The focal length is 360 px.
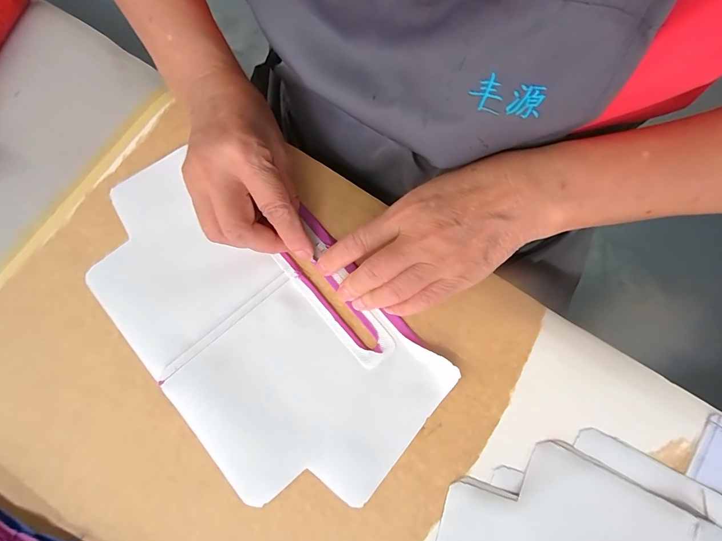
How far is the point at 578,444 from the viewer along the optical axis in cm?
25.4

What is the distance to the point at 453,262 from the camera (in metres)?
0.23

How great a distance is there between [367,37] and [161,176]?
0.20 metres

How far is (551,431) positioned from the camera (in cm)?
25.6

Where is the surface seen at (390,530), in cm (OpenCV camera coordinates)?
(2.0, 17.7, 24.2)

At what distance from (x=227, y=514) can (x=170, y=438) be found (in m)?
0.07

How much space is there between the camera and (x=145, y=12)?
24.9 centimetres

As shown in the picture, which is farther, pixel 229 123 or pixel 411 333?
pixel 411 333

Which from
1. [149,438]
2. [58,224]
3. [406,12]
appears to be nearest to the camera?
[406,12]

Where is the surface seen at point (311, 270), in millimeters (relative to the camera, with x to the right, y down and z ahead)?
(-39, 0, 281)

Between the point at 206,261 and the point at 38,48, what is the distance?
0.26 m

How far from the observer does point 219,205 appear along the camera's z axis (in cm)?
22.9

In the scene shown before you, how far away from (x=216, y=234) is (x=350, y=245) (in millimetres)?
94

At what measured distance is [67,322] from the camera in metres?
0.27

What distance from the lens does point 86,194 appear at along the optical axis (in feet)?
0.94

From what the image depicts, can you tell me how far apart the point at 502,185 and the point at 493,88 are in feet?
0.19

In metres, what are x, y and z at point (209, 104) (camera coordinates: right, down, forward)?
(-0.102, -0.113, 0.240)

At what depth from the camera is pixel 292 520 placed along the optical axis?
243 millimetres

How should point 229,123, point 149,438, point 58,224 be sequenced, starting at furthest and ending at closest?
point 58,224 → point 149,438 → point 229,123

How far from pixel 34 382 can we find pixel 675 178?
1.445 feet

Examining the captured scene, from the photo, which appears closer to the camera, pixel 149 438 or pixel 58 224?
pixel 149 438

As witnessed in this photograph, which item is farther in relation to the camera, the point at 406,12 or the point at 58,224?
the point at 58,224

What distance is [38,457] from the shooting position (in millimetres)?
245
